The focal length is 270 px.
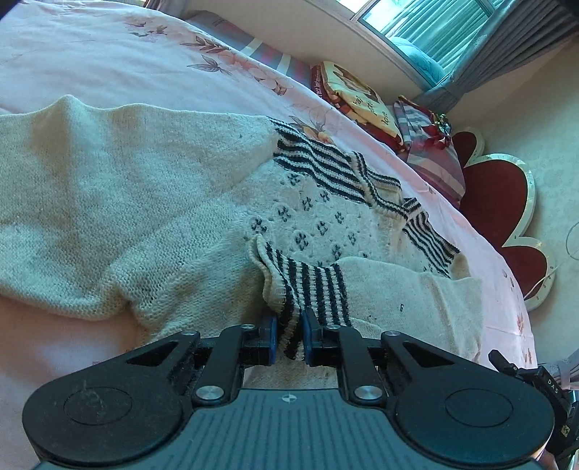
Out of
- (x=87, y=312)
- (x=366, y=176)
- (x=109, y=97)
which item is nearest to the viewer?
(x=87, y=312)

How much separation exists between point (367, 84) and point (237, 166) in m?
1.805

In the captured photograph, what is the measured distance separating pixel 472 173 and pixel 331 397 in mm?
1958

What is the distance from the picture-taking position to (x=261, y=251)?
17.0 cm

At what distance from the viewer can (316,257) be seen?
205 mm

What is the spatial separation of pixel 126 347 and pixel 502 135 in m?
2.228

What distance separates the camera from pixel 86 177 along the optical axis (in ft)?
0.406

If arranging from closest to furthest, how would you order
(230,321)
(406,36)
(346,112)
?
(230,321), (346,112), (406,36)

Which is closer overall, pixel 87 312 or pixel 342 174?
pixel 87 312

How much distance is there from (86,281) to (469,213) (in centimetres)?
182.5

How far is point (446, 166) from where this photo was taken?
47.90 inches

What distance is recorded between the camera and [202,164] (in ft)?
0.605

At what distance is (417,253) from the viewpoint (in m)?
0.311

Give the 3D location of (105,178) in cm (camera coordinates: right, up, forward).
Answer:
(-11.2, 4.4, 13.3)

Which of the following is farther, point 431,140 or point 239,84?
point 431,140

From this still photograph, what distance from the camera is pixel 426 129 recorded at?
4.100ft

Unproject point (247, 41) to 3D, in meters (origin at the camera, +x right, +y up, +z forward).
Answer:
(-0.233, 1.156, 1.159)

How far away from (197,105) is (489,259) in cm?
73.1

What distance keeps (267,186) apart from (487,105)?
2254mm

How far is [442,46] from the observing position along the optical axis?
2044mm

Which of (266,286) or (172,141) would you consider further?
(172,141)

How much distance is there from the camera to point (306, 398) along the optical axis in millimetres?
61

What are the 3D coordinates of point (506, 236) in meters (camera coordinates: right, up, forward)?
(1.223, 0.080, 1.163)
